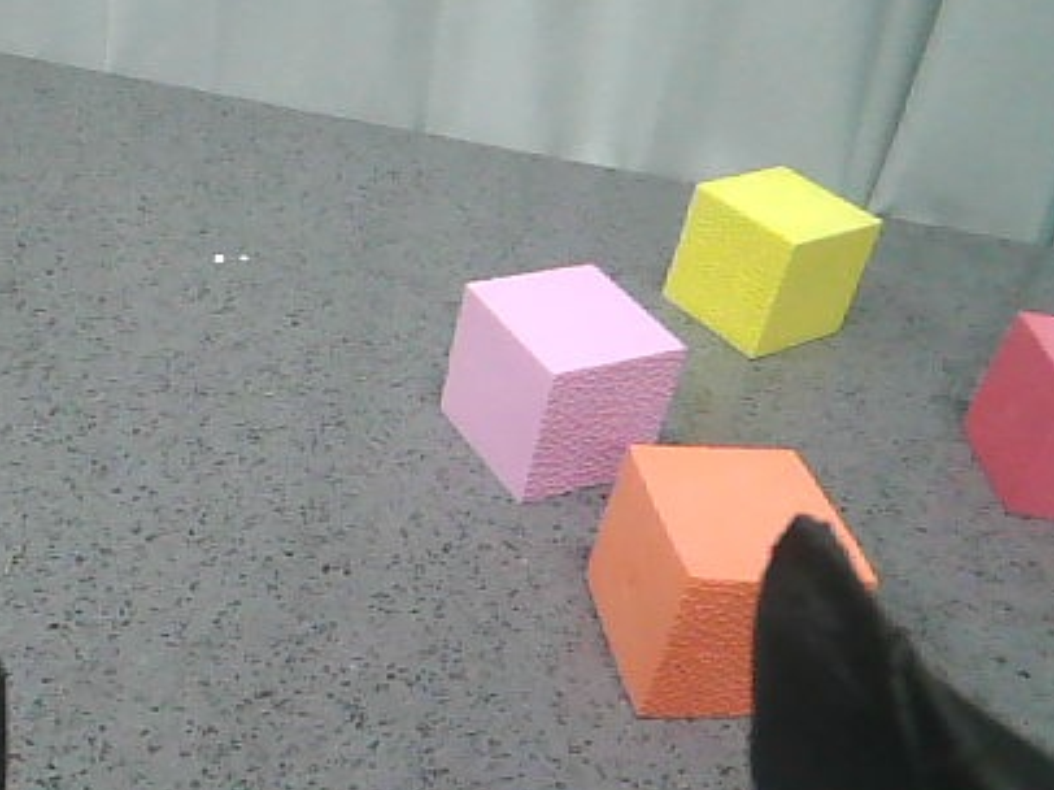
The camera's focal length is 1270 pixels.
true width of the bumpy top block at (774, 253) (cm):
8.3
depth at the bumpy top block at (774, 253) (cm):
54.7
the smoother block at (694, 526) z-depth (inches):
14.7
